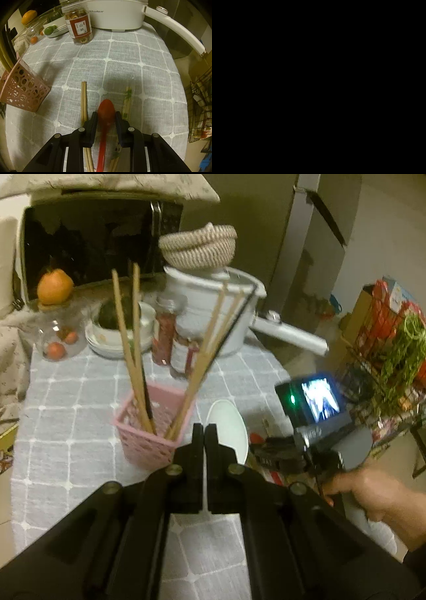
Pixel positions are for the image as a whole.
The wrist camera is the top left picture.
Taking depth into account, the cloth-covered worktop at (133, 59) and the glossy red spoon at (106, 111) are 11.9 centimetres apart.
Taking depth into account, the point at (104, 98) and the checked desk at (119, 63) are 7.6 centimetres apart.
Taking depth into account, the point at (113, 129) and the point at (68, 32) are 32.3 centimetres apart.
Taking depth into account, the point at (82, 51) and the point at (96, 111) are 14.2 centimetres apart.
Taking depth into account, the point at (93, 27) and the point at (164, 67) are 23.6 centimetres apart.
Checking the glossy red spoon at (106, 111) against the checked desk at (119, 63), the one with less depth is the glossy red spoon.
